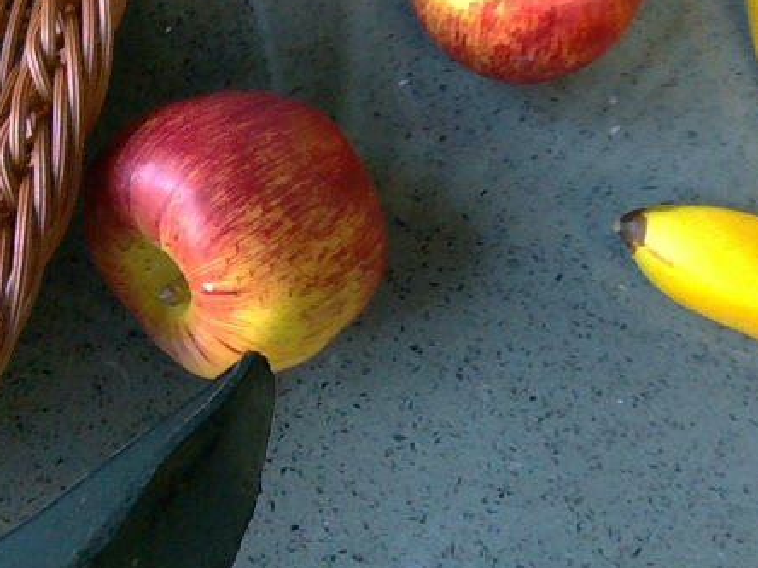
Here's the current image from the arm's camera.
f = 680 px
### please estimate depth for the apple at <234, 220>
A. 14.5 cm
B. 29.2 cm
A

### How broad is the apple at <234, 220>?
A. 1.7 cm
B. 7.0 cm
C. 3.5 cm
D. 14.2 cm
B

